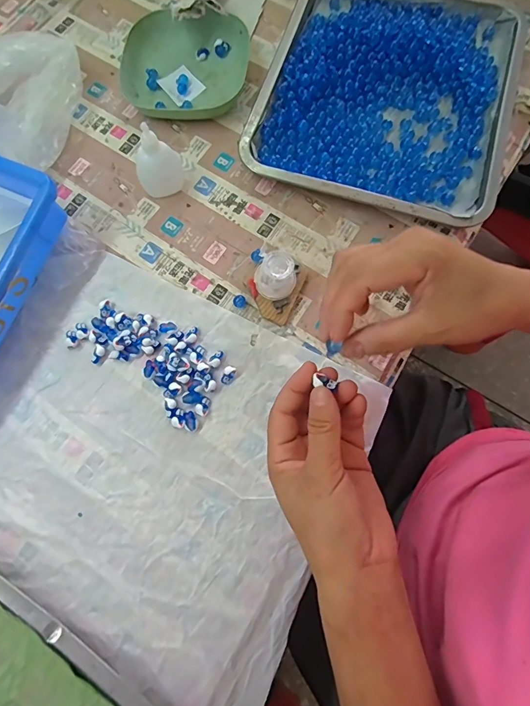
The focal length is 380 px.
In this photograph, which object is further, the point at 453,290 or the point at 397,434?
the point at 397,434

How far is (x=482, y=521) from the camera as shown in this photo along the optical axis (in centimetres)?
34.2

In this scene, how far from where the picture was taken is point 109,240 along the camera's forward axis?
378 mm

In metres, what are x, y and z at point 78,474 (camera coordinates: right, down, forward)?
(-0.167, 0.104, 0.341)

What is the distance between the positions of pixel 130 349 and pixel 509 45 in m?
0.530

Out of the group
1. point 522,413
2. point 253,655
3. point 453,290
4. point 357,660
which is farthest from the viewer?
point 522,413

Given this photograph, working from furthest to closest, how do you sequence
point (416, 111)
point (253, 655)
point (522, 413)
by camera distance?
point (522, 413)
point (416, 111)
point (253, 655)

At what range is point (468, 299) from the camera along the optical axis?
23.1cm

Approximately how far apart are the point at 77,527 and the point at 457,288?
346 mm

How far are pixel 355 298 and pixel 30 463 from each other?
31.5cm

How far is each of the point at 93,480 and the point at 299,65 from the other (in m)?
0.477

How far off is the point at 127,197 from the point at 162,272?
99mm

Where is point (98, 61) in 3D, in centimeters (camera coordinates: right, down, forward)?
(-20.8, -36.6, 41.4)

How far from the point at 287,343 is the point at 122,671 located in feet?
0.935

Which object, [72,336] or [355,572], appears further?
[72,336]

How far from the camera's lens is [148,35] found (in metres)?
0.396

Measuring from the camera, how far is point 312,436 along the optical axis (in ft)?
0.886

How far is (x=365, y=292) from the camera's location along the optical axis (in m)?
0.230

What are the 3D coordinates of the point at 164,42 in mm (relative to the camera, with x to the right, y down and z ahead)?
(-122, -376, 403)

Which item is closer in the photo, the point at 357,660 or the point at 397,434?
the point at 357,660

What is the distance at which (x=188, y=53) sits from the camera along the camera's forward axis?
1.344 feet

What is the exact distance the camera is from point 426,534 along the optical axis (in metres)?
0.378

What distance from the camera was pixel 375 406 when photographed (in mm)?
361
